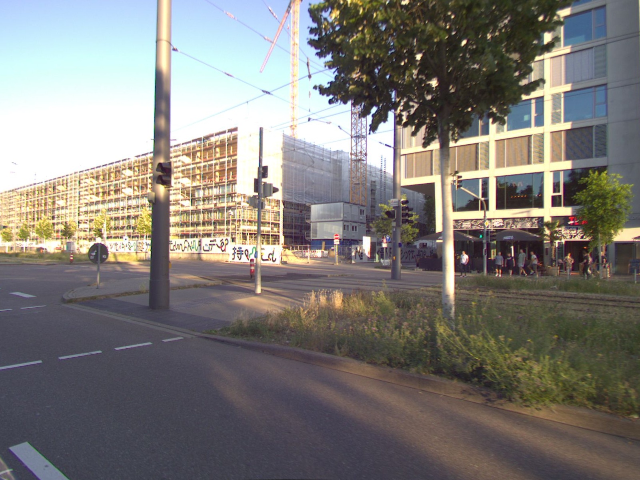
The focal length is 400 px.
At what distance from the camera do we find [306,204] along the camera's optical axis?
249ft

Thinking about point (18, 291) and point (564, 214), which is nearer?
point (18, 291)

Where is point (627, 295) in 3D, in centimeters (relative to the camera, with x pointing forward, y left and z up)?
(1247, -896, -159)

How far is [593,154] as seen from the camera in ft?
109

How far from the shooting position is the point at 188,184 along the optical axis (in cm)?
7516

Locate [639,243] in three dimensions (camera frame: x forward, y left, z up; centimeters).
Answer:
(3152, -2350, -23)

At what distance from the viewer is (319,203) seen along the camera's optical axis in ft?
260

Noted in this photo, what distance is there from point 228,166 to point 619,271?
54.2 m

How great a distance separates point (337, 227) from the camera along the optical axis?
203 ft

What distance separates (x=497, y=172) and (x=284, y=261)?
81.8 feet

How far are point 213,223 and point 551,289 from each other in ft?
192

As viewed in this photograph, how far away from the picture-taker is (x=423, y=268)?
34884 mm

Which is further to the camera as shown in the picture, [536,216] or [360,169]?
[360,169]

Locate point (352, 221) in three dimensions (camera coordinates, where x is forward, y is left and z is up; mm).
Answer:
(63863, -5007, 2911)

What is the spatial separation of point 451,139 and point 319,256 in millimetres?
50713

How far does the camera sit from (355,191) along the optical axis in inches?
2919

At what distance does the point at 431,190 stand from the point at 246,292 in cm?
3696

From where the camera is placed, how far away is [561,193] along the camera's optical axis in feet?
113

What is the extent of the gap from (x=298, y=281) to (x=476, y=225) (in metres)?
26.9

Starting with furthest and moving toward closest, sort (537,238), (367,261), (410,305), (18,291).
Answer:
(367,261) > (537,238) > (18,291) > (410,305)

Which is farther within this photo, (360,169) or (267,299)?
(360,169)

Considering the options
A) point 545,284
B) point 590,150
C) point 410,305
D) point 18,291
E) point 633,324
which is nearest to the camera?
point 633,324

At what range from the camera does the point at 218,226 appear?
6608 cm
